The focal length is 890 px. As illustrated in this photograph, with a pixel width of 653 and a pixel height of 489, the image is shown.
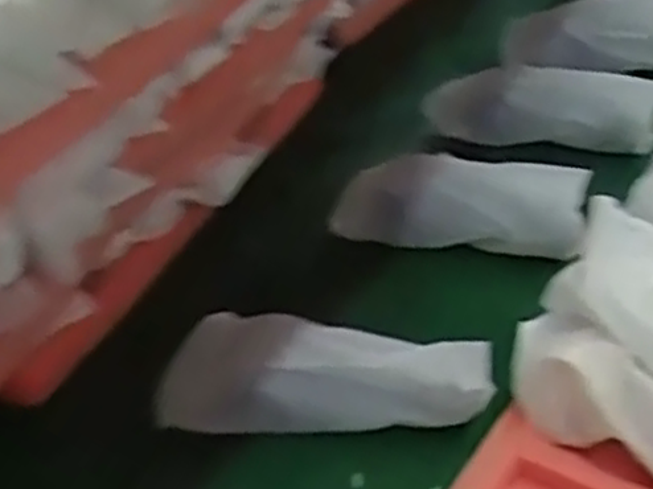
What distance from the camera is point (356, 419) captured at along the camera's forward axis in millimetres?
546

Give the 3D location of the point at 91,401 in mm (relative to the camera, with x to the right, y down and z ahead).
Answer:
(-204, 138, 841)

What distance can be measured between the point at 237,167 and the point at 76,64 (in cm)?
22.8

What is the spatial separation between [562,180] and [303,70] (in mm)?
317

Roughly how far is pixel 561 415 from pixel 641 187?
165 mm

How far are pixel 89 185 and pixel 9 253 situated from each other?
59 mm

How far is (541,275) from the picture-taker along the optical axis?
672 mm

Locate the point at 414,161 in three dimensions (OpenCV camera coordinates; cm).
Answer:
(6.8, -6.4, 67.9)

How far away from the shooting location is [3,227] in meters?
0.548

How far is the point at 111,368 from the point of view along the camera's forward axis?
853 mm

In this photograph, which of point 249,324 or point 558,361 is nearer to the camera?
point 558,361

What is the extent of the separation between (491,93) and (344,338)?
1.040ft

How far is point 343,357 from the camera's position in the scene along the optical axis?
1.748 feet

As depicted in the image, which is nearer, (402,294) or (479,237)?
(479,237)

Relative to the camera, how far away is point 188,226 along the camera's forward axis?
0.720m

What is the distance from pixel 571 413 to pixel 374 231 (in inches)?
9.77

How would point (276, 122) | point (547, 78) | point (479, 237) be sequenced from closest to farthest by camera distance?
1. point (479, 237)
2. point (547, 78)
3. point (276, 122)

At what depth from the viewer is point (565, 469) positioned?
48.0cm

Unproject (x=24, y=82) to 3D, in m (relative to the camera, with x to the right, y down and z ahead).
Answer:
(-0.160, -0.088, 0.506)

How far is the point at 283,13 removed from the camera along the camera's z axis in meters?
0.695

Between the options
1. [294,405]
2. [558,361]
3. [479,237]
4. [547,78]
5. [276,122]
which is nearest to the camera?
[558,361]

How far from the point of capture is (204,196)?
2.396 feet

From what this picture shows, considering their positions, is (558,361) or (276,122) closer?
(558,361)
